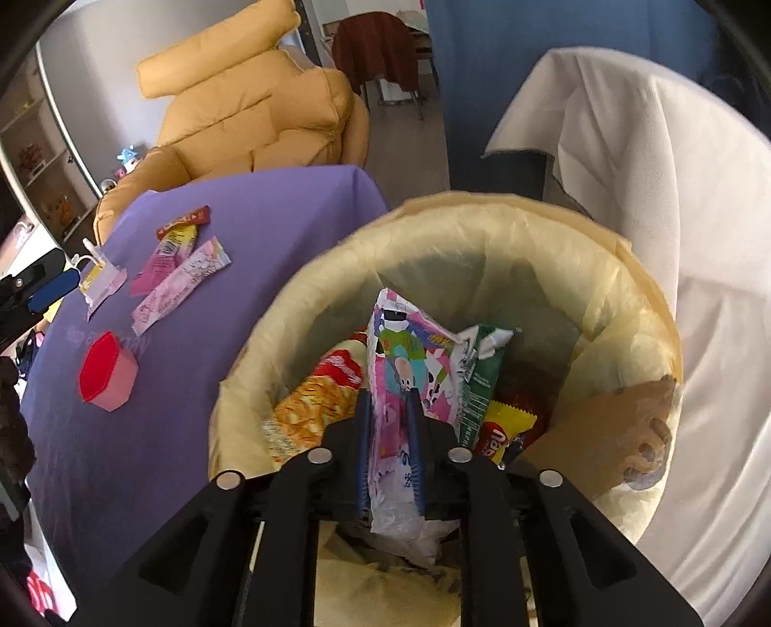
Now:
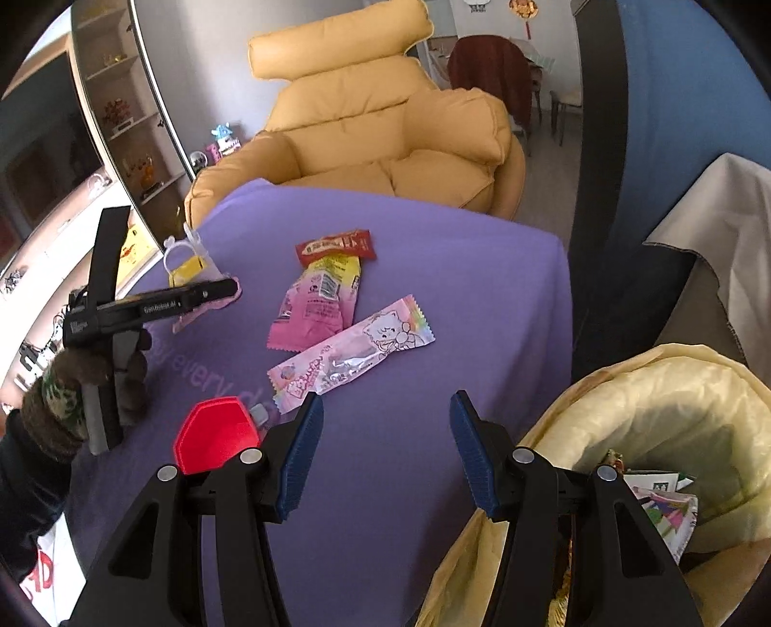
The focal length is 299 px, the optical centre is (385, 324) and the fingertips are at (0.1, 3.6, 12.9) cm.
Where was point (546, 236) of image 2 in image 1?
[341, 168]
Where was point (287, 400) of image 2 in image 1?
[140, 326]
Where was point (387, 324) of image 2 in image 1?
[196, 259]
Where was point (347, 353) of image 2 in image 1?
[173, 284]
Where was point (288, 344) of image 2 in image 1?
[141, 291]
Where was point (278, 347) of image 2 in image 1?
[136, 295]
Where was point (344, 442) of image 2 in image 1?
[170, 342]
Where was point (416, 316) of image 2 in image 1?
[217, 249]
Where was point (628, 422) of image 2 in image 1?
[373, 276]
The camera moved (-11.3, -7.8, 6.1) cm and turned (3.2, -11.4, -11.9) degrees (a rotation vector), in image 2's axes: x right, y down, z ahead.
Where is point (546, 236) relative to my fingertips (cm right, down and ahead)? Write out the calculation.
Match in image 1: (341, 168)
Lens distortion: too large to triangulate
Estimated depth ≈ 26.5 cm
Right of the camera ≈ 16.5 cm
Down from the camera ≈ -9.1 cm
From the fingertips = (right, down, depth) - fingertips = (16.5, -9.1, 26.5) - (0.1, 3.6, 12.9) = (16.4, -12.7, 13.6) cm
Between the fingers? no
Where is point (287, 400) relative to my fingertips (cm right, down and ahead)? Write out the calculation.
Match in image 1: (140, 326)
Lens distortion: too large to triangulate
Estimated depth ≈ 18.3 cm
Right of the camera ≈ -6.4 cm
Down from the camera ≈ 4.9 cm
From the fingertips = (right, down, depth) - fingertips = (-6.4, 4.9, 18.3) - (0.1, 3.6, 12.9) = (-6.5, 1.3, 5.4) cm
Between the fingers? no
